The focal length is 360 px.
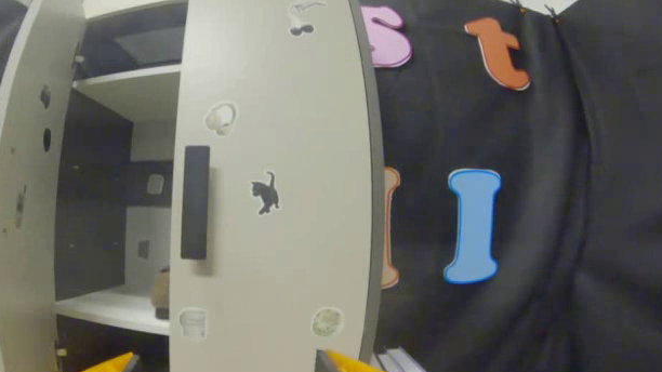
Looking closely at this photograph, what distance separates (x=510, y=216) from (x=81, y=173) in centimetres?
100.2

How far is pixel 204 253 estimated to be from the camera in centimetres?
34.1

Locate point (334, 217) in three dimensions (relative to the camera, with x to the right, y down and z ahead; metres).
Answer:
(0.005, 0.041, 0.400)

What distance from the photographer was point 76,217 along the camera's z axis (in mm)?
491

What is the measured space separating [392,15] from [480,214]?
646 millimetres

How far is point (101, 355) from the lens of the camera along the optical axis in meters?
0.506

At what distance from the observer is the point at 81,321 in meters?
0.463

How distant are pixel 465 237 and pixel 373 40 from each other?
61.6 centimetres

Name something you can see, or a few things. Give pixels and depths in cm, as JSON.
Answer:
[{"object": "white shelf", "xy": [105, 309], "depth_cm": 45.2}, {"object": "black handle", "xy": [195, 201], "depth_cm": 34.2}]

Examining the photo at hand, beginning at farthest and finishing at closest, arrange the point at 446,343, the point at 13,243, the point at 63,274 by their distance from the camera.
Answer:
the point at 446,343, the point at 63,274, the point at 13,243

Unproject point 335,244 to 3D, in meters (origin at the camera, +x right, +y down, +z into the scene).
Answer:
(0.007, 0.076, 0.394)

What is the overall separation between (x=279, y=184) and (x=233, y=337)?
0.209 metres

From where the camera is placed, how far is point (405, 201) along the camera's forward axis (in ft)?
2.724

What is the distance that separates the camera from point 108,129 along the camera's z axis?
60.8 cm

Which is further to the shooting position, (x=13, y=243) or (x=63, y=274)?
(x=63, y=274)

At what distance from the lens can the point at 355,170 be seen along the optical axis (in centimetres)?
41.5

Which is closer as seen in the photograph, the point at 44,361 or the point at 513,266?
the point at 44,361

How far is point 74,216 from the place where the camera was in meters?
0.487
